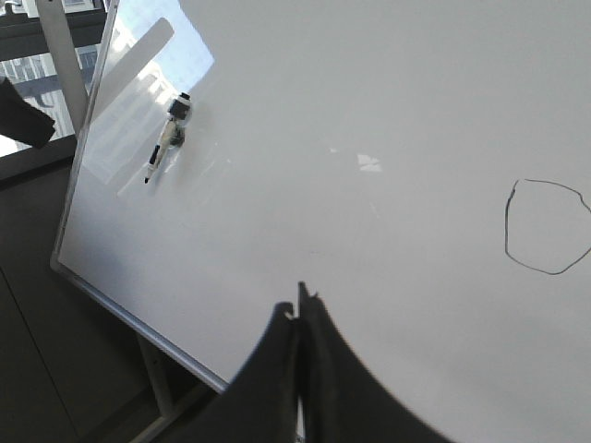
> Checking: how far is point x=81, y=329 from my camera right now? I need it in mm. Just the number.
1052
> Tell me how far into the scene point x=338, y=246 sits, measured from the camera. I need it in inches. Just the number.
19.1
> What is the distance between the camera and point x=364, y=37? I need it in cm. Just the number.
48.3
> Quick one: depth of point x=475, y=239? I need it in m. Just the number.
0.405
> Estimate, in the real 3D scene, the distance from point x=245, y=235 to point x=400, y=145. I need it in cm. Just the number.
22.1
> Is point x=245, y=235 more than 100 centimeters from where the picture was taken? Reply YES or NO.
NO.
